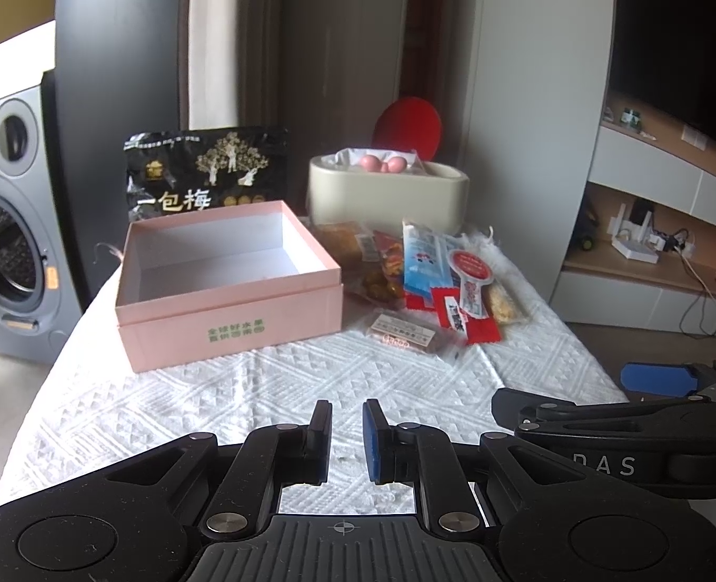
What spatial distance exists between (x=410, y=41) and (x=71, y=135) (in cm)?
108.5

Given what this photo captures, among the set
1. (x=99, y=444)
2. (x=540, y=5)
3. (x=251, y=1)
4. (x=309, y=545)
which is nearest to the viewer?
(x=309, y=545)

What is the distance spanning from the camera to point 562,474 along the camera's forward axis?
0.237 ft

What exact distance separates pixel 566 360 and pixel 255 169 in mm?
457

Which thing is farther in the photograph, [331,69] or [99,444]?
[331,69]

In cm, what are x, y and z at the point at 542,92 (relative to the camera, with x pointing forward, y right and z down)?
(96.3, 54.4, -58.8)

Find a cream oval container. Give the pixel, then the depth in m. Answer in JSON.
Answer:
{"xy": [384, 192], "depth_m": 0.540}

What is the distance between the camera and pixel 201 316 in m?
0.311

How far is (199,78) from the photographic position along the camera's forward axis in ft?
1.729

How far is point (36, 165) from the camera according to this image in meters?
0.621

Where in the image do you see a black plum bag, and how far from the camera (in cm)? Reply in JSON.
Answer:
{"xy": [205, 171], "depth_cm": 50.3}

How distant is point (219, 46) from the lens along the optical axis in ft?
1.610

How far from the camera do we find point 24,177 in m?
0.632

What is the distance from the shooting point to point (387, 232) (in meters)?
0.572

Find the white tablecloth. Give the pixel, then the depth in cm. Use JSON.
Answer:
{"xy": [289, 382], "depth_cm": 31.5}

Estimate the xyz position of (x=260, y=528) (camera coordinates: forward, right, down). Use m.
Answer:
(0.058, -0.017, 0.041)

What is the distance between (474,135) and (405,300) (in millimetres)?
849

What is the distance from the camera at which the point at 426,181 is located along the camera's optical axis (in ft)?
1.772

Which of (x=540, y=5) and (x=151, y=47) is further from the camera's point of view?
(x=540, y=5)

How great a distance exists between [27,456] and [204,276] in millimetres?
288
